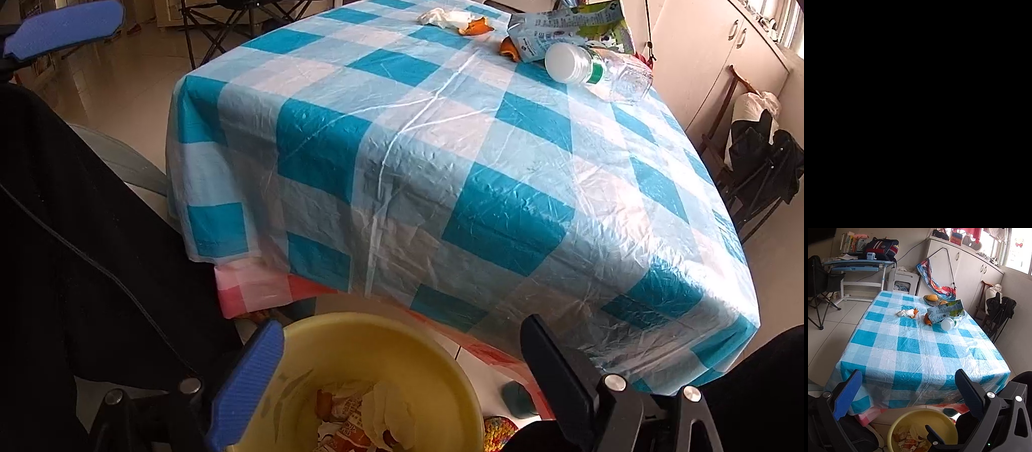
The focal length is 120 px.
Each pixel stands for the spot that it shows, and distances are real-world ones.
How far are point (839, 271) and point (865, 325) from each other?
137.3 centimetres

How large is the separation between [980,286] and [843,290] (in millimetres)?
1852

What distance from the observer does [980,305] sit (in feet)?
4.702

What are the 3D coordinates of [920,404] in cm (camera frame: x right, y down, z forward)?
(0.7, 18.9, 30.0)

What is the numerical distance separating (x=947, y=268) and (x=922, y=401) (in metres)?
1.361

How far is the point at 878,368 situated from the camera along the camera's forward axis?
7.78 inches

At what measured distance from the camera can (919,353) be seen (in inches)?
10.28

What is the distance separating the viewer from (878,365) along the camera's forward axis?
7.97 inches

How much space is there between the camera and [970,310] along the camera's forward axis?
152.9 centimetres

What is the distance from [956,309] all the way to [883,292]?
36.2 cm

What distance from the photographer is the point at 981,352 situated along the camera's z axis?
33.3 centimetres

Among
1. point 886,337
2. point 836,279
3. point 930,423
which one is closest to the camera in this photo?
point 886,337

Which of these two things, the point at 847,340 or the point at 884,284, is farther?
the point at 884,284

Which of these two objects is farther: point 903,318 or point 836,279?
point 836,279

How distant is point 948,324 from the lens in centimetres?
34.6

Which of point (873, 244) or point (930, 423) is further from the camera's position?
point (873, 244)

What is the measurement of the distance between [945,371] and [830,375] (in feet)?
0.834

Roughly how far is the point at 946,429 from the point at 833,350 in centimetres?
82.1

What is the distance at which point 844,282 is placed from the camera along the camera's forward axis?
1116 millimetres

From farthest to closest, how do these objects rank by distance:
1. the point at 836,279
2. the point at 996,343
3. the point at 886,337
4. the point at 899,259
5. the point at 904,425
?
the point at 996,343 → the point at 899,259 → the point at 836,279 → the point at 904,425 → the point at 886,337

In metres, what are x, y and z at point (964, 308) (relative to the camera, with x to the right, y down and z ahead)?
(0.640, -0.441, 1.507)

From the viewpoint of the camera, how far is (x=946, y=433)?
0.960 feet

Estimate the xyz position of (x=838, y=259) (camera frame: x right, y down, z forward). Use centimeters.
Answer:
(-78.9, -81.3, 72.6)
